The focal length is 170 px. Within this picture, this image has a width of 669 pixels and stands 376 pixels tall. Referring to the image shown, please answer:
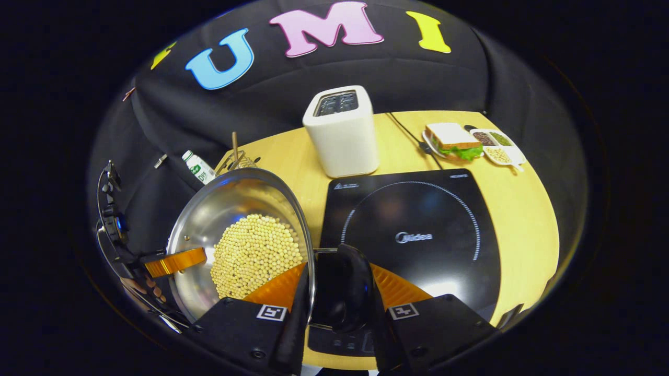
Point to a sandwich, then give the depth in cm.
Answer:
(451, 140), 29.6 cm

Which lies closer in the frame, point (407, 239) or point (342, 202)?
point (407, 239)

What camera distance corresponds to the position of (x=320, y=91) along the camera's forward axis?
21.31 inches

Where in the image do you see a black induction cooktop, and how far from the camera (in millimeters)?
(418, 230), 213 millimeters

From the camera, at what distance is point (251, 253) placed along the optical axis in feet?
0.669

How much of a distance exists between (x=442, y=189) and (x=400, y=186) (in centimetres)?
7.6

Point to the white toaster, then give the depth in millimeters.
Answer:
(342,133), 273 millimeters

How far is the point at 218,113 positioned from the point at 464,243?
0.926 metres

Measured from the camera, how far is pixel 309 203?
36.9 centimetres

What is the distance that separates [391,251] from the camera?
0.681 ft

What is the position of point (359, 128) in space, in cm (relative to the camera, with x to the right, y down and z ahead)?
(4.1, -12.2, 26.4)

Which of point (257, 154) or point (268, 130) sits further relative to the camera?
point (268, 130)

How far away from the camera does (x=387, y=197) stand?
0.265m

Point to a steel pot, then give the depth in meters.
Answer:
(230, 219), 0.235 meters

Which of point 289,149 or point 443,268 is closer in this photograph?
point 443,268

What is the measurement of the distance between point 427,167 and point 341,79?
48.2 centimetres

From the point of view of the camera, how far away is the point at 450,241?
0.607 feet

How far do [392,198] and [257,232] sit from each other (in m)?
0.215

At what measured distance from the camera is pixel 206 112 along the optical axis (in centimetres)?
51.1

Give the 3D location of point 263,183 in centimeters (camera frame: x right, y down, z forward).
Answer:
(-8.2, -1.1, 18.0)

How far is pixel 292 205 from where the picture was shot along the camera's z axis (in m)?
0.139
